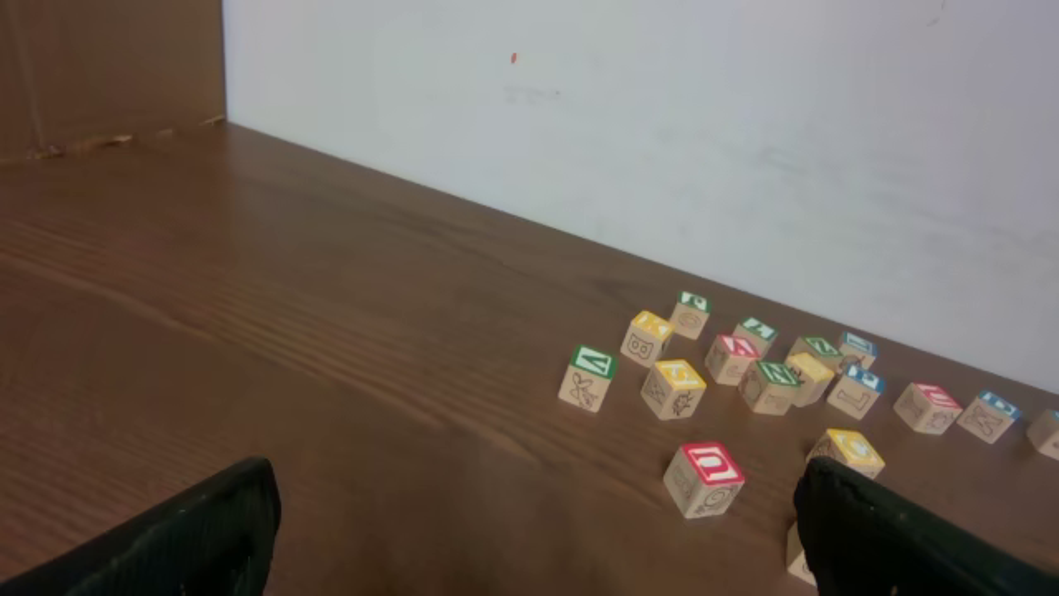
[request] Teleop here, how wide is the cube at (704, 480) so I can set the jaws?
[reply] I'd put it at 4.1 centimeters.
